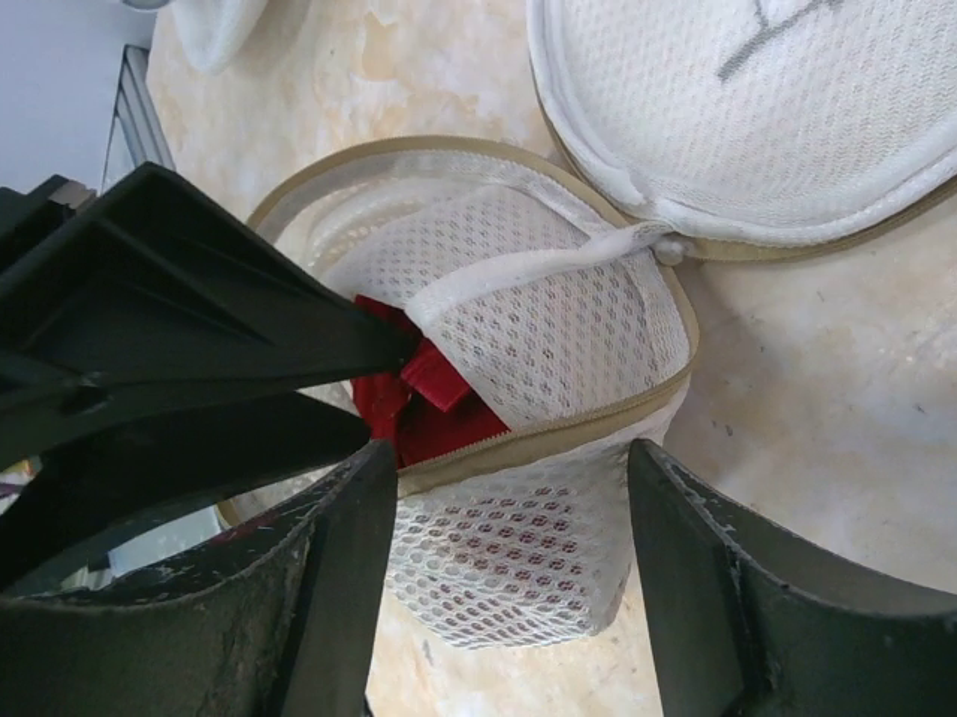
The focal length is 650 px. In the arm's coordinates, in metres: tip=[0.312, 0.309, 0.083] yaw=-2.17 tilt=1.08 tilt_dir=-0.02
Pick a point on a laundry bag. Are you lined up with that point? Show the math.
Laundry bag: at (760, 120)
Where the gripper would land if it went straight down: (512, 452)
Offset right in the image: about 0.028 m
Offset up in the image: about 0.085 m
Image right, in the arm's axes = (cos(yaw), sin(yaw)) = (cos(-2.17), sin(-2.17)) = (-0.564, -0.826)
Image up, in the arm's axes = (-sin(yaw), cos(yaw)) = (0.826, -0.564)
Move = offset right * image right + offset up * image up = 0.028 * (-0.564, -0.826) + 0.085 * (0.826, -0.564) = (0.054, -0.071) m
New position = tip + move = (0.312, 0.309) + (0.054, -0.071) = (0.366, 0.238) m
Distance to move = sqrt(0.054^2 + (-0.071)^2) = 0.089 m
Lined up (within 0.02 m)? 0.089 >= 0.02, so no
